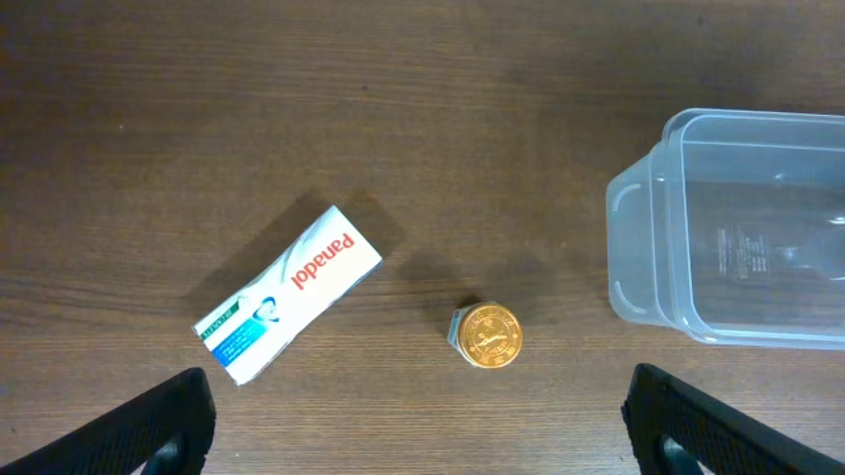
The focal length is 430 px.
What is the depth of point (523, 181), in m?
0.34
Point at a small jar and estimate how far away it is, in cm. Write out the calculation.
Pixel: (485, 331)
Edges: (485, 302), (485, 367)
Size in pixels = 367 - 302 = 65 px
Physical size: about 3.9 cm
Distance = focal length * physical size / size in pixels = 430 * 3.9 / 65 = 25.8 cm
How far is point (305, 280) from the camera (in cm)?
27.9
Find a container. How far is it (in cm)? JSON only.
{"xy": [726, 205], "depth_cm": 34.1}
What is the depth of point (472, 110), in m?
0.34
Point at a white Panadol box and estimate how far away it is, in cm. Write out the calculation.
Pixel: (251, 327)
Edges: (217, 358), (359, 234)
Size in pixels = sqrt((359 - 217)^2 + (358 - 234)^2) = 189 px
Physical size: about 11.8 cm
Distance = focal length * physical size / size in pixels = 430 * 11.8 / 189 = 26.8 cm
